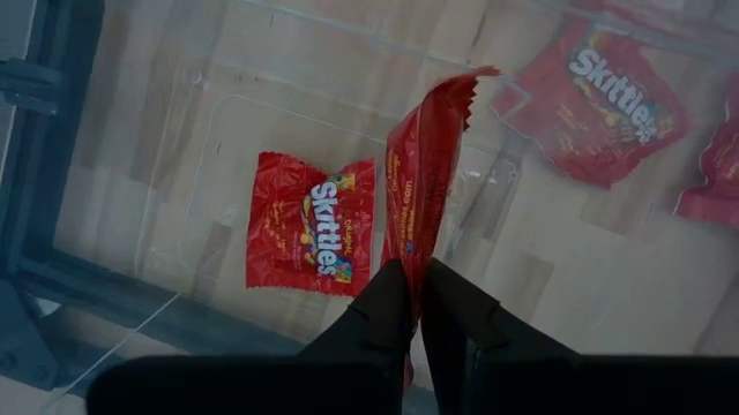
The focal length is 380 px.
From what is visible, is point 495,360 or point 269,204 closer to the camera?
point 495,360

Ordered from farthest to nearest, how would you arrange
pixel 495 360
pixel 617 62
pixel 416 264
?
pixel 617 62
pixel 416 264
pixel 495 360

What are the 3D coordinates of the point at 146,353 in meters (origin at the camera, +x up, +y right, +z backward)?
(-0.092, -0.146, -0.239)

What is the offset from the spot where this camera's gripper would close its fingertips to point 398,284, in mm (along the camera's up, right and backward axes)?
(2, -4, 23)

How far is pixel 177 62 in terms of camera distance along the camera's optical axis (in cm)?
21.2

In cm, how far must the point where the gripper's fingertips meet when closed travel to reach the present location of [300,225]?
10.8

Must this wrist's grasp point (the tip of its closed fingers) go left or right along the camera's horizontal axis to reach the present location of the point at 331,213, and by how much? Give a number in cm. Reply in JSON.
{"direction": "left", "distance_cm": 3.2}

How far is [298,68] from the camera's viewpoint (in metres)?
0.208

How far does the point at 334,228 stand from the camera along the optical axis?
202 mm

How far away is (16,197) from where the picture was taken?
21.3cm

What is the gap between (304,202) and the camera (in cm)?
20.2

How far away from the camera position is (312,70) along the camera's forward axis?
0.208 meters

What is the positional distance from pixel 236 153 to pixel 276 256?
6.4 centimetres

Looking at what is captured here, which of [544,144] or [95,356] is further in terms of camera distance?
[95,356]

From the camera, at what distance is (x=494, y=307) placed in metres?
0.073

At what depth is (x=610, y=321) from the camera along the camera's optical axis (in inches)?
8.61

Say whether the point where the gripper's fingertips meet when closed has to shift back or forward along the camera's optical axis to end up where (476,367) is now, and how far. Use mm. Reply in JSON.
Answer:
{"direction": "back", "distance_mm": 49}

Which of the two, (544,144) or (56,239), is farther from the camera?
(56,239)

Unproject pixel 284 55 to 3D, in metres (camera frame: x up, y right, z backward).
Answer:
(0.086, -0.049, -0.208)

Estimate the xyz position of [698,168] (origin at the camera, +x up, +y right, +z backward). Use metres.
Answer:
(0.023, 0.179, -0.203)

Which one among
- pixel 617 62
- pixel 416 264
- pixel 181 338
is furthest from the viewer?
pixel 181 338

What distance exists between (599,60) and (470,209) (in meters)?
0.101

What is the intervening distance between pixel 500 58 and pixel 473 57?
14 millimetres

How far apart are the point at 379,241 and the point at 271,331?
9.2cm

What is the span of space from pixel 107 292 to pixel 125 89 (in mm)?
121

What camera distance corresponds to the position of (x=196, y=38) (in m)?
0.209

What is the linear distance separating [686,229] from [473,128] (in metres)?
0.133
